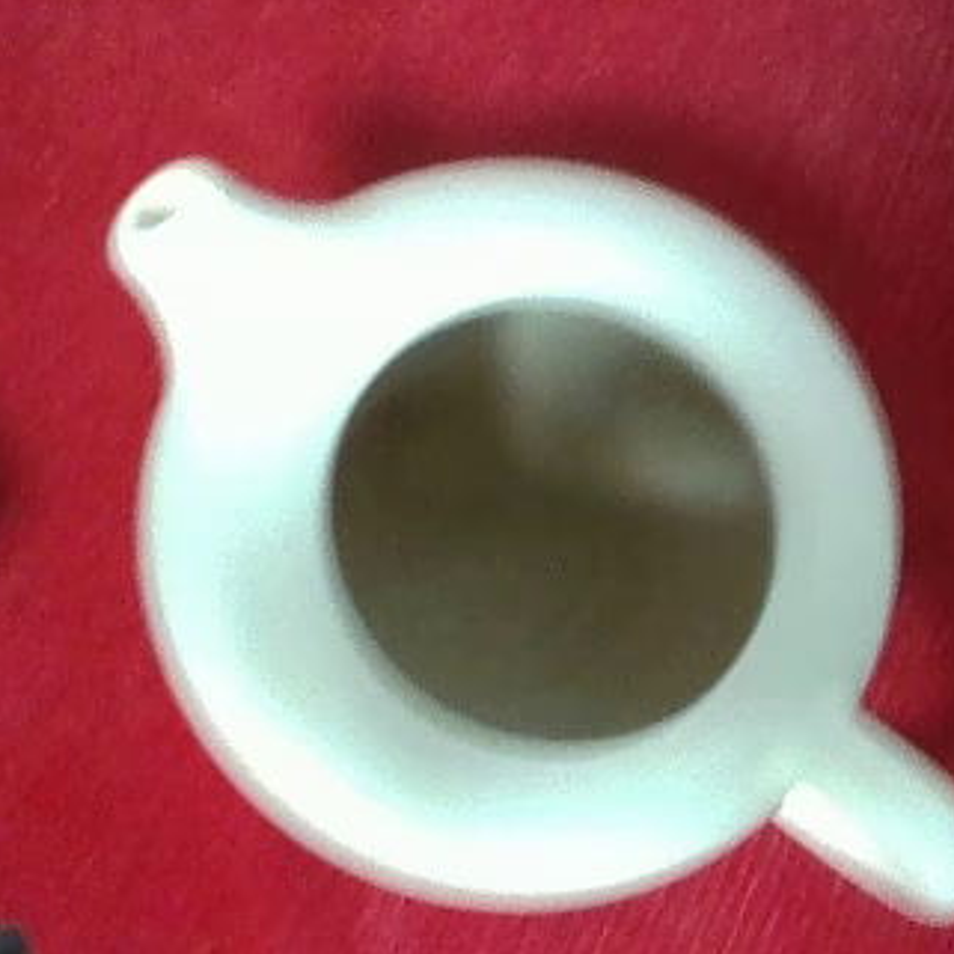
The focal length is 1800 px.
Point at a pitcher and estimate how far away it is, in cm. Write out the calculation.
Pixel: (254, 601)
Edges: (138, 542), (899, 542)
Size in the image = 899 - 138 = 761 px
True size ≈ 8.1 cm
Depth = focal length * true size / size in the image = 1800 * 8.1 / 761 = 19.2 cm
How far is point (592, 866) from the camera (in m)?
0.190
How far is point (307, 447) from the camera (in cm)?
18.1
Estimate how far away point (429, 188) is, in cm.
18.6
